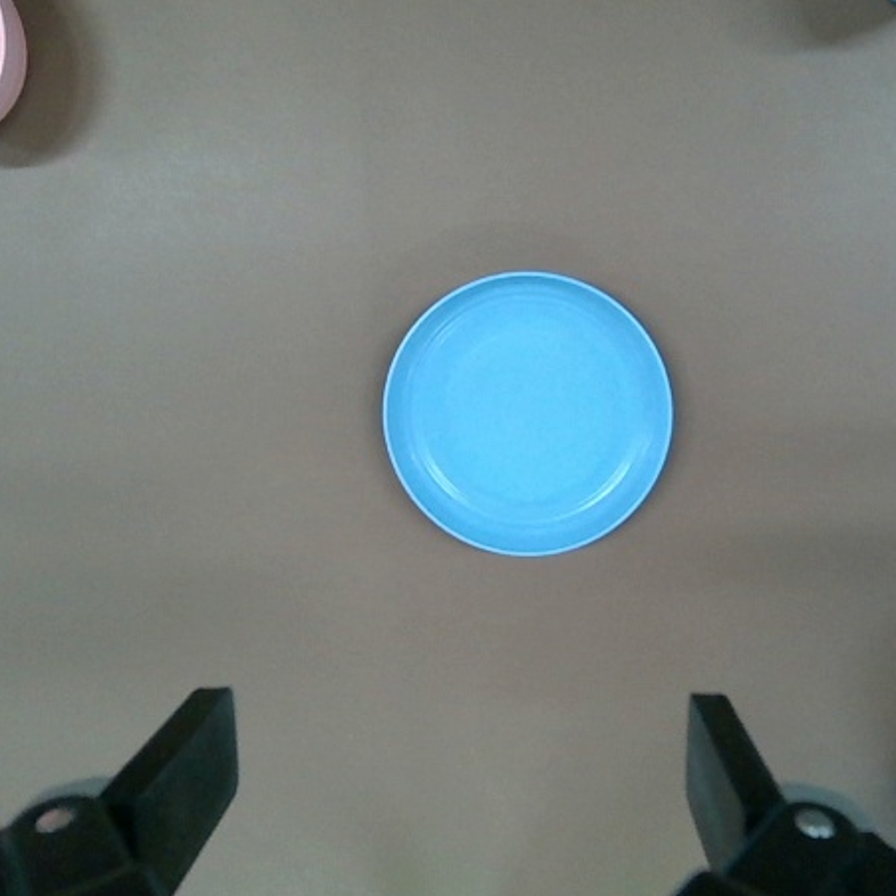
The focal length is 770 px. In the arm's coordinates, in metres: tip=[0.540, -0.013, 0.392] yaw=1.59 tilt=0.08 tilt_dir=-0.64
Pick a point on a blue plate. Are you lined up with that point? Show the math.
Blue plate: pixel (529, 400)
Where the gripper would land: (524, 421)
Offset right in the picture ≈ 0.003 m
Offset up in the picture ≈ 0.015 m
Picture right, in the arm's axes = (cos(yaw), sin(yaw)) = (cos(1.59), sin(1.59)) = (-0.019, 1.000)
Picture up, in the arm's axes = (-sin(yaw), cos(yaw)) = (-1.000, -0.019)
Move = offset right × picture right + offset up × picture up = 0.003 × (-0.019, 1.000) + 0.015 × (-1.000, -0.019) = (-0.015, 0.003) m
Goal = tip + move = (0.540, -0.013) + (-0.015, 0.003) = (0.525, -0.010) m
Length of the move = √((-0.015)² + 0.003²) = 0.015 m
Lined up (within 0.02 m)? 0.015 < 0.02, so yes
